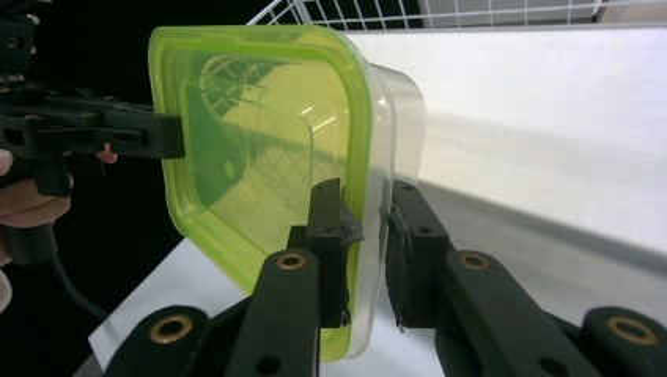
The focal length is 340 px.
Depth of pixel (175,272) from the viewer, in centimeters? That's 52.2 cm.
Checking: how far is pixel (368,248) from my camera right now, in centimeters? Somewhere near 9.6 cm.
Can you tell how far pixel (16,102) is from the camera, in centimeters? Its depth is about 18.8 cm.
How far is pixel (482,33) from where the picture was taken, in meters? 0.257 m.
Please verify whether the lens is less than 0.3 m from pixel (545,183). Yep.
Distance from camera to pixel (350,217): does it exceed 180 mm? Nope.
